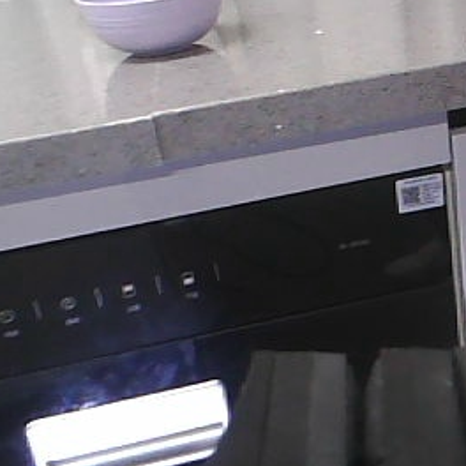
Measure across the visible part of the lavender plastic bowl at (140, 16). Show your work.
Real size ≈ 11.6 cm
Endpoints: (88, 23), (219, 7)
Apparent size = √((219 - 88)² + (23 - 7)²) = 132 px
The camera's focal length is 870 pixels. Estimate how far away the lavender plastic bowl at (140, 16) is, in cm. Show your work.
Distance = focal length × real size / apparent size = 870 × 11.6 / 132 = 76.5 cm
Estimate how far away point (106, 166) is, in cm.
65.1
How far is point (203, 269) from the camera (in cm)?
71.4
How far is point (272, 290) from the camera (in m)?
0.732
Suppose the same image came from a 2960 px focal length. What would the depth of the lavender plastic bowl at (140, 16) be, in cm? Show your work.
Distance = focal length × real size / apparent size = 2960 × 11.6 / 132 = 260.1 cm
